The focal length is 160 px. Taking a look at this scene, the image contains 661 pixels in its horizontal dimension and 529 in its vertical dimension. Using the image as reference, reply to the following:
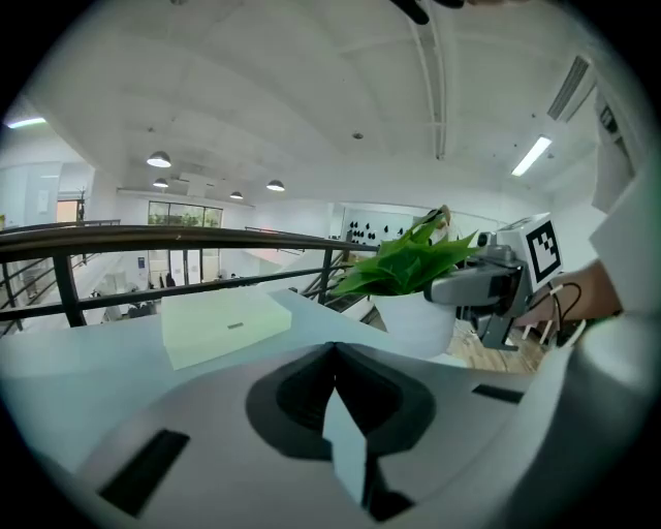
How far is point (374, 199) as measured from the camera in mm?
3815

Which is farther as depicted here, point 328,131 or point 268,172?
point 268,172

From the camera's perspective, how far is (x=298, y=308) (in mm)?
584

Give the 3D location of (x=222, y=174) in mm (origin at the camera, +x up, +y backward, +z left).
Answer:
(3872, -5181, 4489)

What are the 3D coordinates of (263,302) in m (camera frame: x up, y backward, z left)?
(-0.109, -0.453, 0.205)

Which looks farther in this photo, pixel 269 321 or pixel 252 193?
pixel 252 193

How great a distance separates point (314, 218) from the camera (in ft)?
16.652

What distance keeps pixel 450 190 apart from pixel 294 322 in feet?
13.519

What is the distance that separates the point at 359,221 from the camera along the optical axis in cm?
592.7

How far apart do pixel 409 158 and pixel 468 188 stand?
155.9 centimetres

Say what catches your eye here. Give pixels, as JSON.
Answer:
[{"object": "plant", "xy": [413, 263]}]

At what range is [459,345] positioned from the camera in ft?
5.338

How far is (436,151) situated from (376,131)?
1.359m

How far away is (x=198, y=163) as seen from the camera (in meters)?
4.048

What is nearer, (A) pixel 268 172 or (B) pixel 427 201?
(B) pixel 427 201

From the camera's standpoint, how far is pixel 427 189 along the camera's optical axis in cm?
308.5

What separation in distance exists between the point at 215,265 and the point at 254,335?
8699 millimetres

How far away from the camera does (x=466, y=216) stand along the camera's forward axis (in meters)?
2.729
